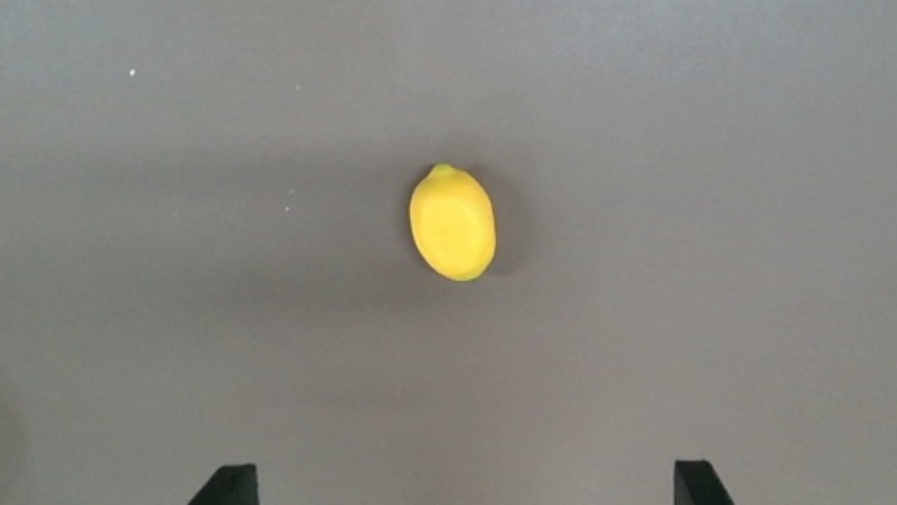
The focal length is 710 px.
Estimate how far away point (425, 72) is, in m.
0.55
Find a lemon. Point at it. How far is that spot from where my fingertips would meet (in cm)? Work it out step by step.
Where the fingertips would meet: at (466, 474), depth ≈ 16.4 cm
Lemon: at (451, 225), depth ≈ 51.5 cm
Ahead = object depth - fingertip depth = 51.5 - 16.4 = 35.1 cm
Right of the fingertips ≈ -3.4 cm
Down from the fingertips ≈ -5.5 cm
Straight-line distance = sqrt(ahead^2 + right^2 + down^2) = sqrt(35.1^2 + (-3.4)^2 + (-5.5)^2) = 35.7 cm
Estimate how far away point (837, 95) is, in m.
0.54
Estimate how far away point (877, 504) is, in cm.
61.4
